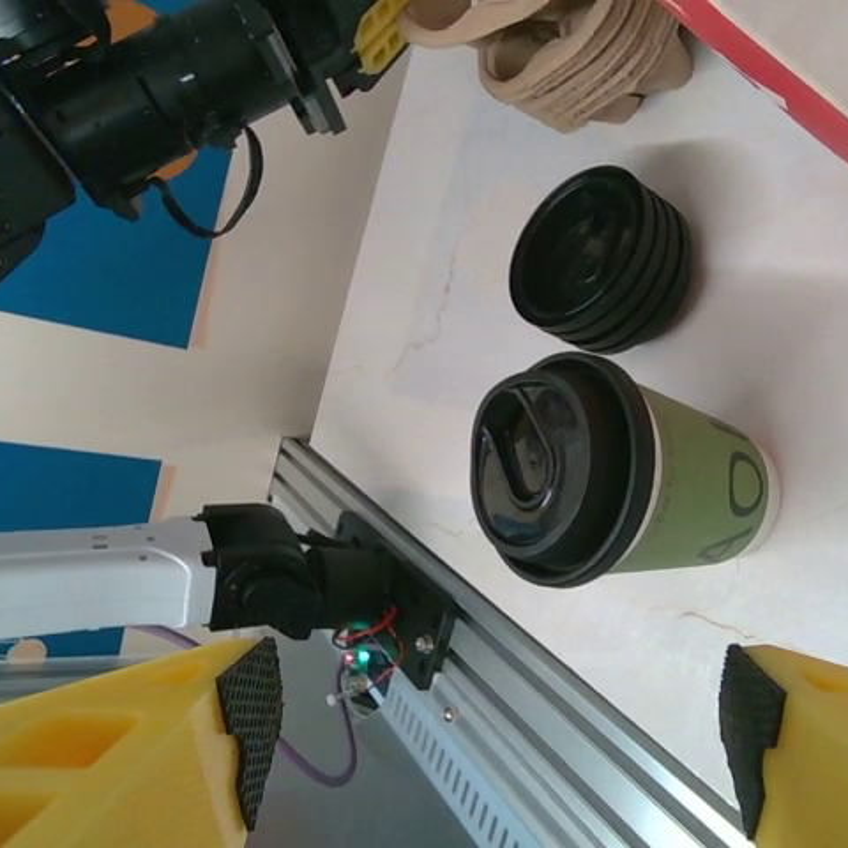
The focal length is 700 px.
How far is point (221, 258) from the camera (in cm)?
72.7
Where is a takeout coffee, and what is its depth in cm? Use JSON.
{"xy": [636, 479], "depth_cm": 23.1}
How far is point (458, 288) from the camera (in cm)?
55.0
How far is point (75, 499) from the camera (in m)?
0.706
